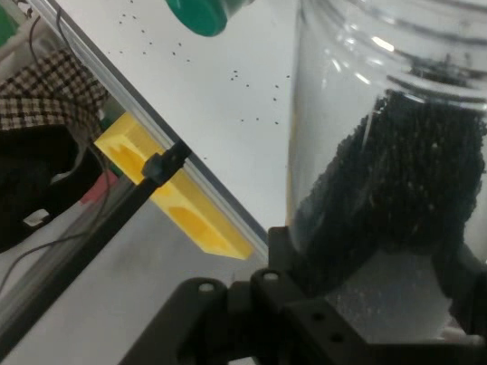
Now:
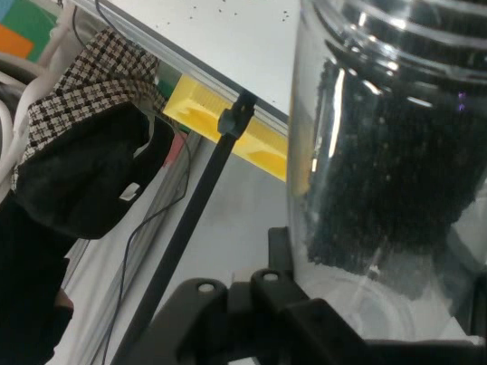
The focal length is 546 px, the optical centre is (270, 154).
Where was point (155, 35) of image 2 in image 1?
[107, 64]
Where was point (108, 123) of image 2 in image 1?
[35, 140]
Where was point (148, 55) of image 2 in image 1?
[99, 87]
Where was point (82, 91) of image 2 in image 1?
[19, 102]
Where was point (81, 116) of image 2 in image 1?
[10, 126]
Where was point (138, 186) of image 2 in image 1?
[47, 213]
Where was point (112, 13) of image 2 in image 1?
[70, 30]
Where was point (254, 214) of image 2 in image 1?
[160, 273]
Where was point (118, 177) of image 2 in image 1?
[28, 199]
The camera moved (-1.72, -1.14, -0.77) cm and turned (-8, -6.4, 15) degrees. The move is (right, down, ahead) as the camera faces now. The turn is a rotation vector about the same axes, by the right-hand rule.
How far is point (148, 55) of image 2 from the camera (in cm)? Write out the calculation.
Match in image 1: (99, 87)
Lens distortion: small
Corrected for the turn = (99, 87) rotated by (8, 6.4, -15) degrees = (139, 51)
Shift in x = 139 - 148 = -9 px, too small to triangulate
Depth by eye ≈ 136.0 cm
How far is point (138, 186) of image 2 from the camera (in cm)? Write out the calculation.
Match in image 1: (47, 213)
Lens distortion: small
Corrected for the turn = (47, 213) rotated by (8, 6.4, -15) degrees = (129, 182)
Shift in x = 129 - 138 = -9 px, too small to triangulate
Depth by eye ≈ 142.5 cm
